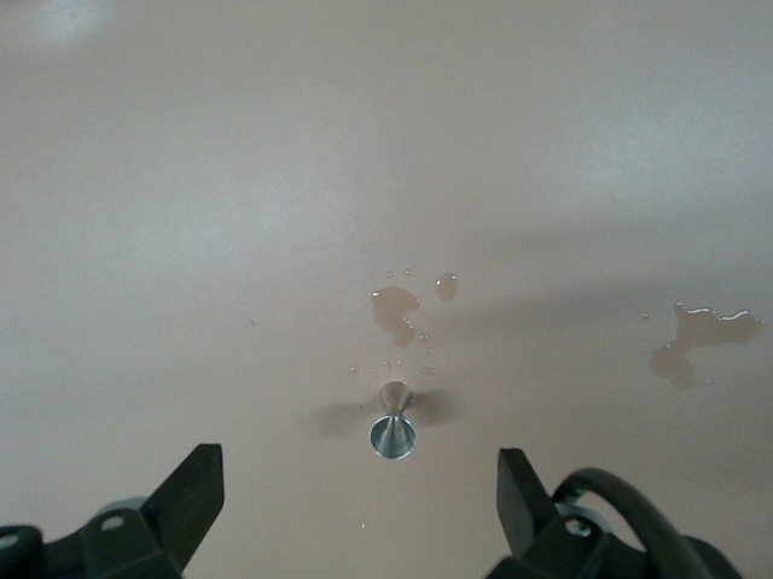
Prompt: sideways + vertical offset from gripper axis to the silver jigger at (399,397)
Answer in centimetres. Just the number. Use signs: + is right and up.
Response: (+2.1, -10.4)

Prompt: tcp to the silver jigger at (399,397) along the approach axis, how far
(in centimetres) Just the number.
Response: 41.8

